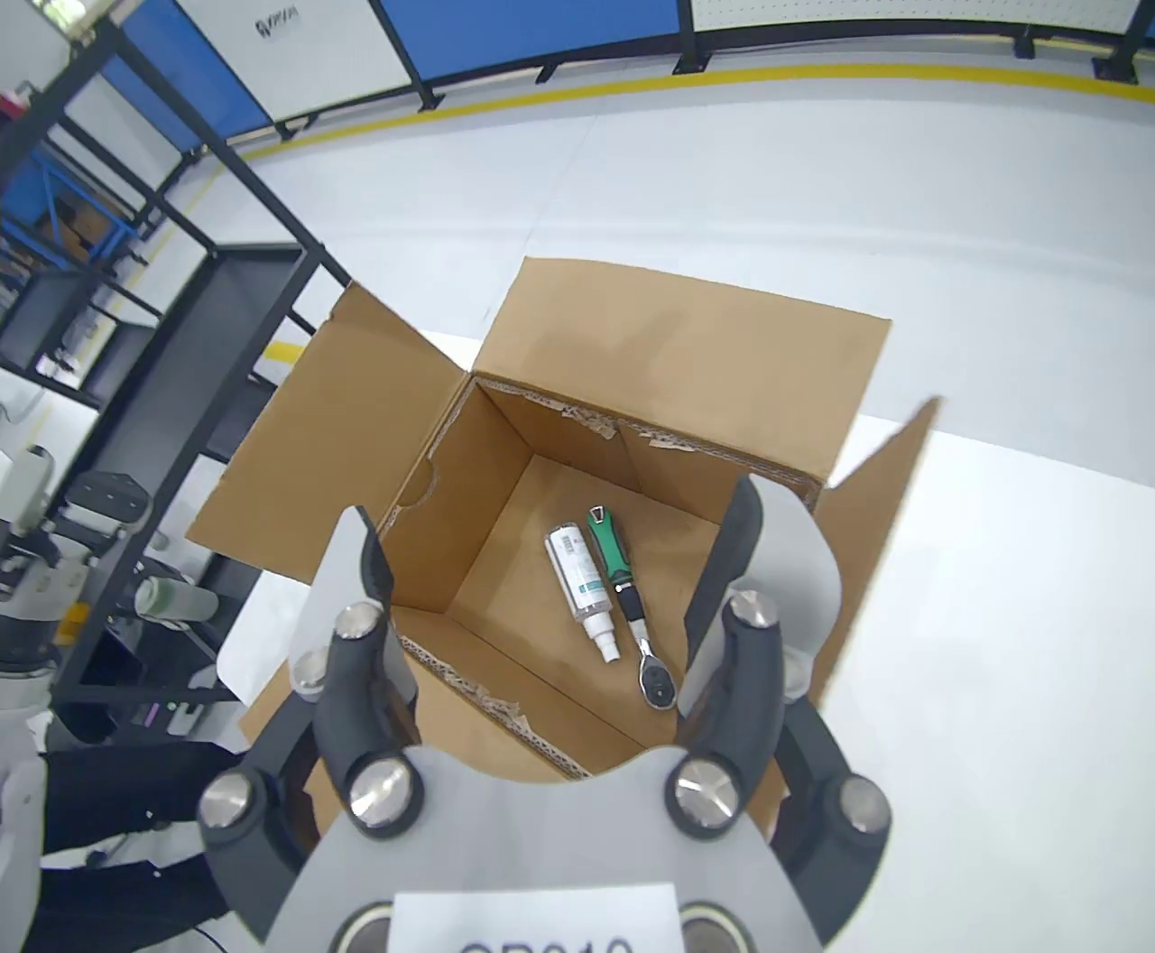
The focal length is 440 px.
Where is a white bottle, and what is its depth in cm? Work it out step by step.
Location: (583, 587)
Edge pixels: (558, 526), (613, 660)
Apparent size = sqrt((613 - 558)^2 + (660 - 526)^2) = 145 px
Physical size ≈ 13.4 cm
Depth = focal length * physical size / apparent size = 440 * 13.4 / 145 = 40.7 cm
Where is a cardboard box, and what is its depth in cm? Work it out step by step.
Location: (635, 392)
Edge pixels: (457, 734), (645, 270)
Apparent size = sqrt((645 - 457)^2 + (734 - 270)^2) = 501 px
Physical size ≈ 36.5 cm
Depth = focal length * physical size / apparent size = 440 * 36.5 / 501 = 32.1 cm
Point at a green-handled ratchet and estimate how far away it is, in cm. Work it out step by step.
Location: (655, 680)
Edge pixels: (597, 505), (665, 709)
Apparent size = sqrt((665 - 597)^2 + (709 - 505)^2) = 215 px
Physical size ≈ 19.3 cm
Depth = focal length * physical size / apparent size = 440 * 19.3 / 215 = 39.5 cm
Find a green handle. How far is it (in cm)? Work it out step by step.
Location: (611, 550)
Edge pixels: (594, 506), (624, 582)
Apparent size = sqrt((624 - 594)^2 + (582 - 506)^2) = 82 px
Physical size ≈ 8.0 cm
Depth = focal length * physical size / apparent size = 440 * 8.0 / 82 = 42.9 cm
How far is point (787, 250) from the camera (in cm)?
130.7
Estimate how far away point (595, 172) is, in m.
1.728
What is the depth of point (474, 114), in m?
2.215
